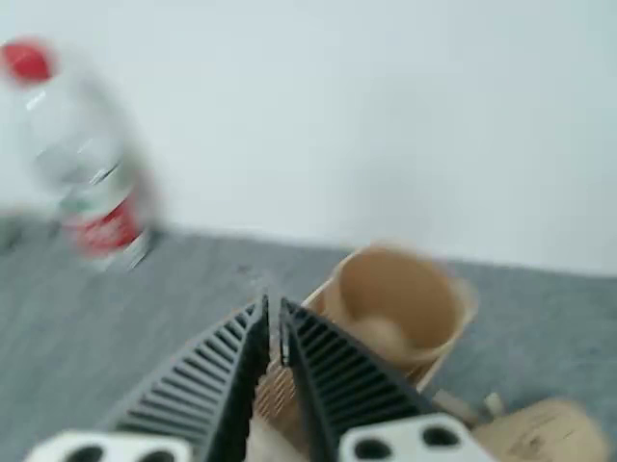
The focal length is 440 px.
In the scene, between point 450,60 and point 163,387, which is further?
point 450,60

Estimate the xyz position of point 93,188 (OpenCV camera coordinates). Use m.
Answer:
(-0.162, -0.030, 0.348)

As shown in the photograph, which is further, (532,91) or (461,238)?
(461,238)

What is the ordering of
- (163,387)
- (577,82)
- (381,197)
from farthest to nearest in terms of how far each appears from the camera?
(381,197)
(577,82)
(163,387)

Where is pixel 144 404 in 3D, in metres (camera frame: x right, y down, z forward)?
(-0.030, 0.034, 0.084)

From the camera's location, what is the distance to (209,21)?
29.5 cm

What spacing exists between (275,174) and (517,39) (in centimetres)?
21.0

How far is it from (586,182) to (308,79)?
0.240 meters

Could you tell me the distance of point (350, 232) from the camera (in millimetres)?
443

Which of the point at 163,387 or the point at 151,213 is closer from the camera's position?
the point at 163,387

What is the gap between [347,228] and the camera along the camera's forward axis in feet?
1.442

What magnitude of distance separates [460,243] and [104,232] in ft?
1.086

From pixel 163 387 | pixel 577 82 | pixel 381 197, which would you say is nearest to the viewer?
pixel 163 387

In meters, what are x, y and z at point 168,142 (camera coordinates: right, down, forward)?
(-0.113, -0.072, 0.382)

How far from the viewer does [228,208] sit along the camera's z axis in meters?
0.439

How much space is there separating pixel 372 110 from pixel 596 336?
0.304 meters

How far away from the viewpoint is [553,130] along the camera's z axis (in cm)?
32.2

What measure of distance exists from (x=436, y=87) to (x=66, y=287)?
0.345 metres

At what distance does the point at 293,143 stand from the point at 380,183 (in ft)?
0.278

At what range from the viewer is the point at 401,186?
1.262 feet

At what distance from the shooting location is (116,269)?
40.3cm

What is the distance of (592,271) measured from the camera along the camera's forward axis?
0.450 m

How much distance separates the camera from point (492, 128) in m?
0.328
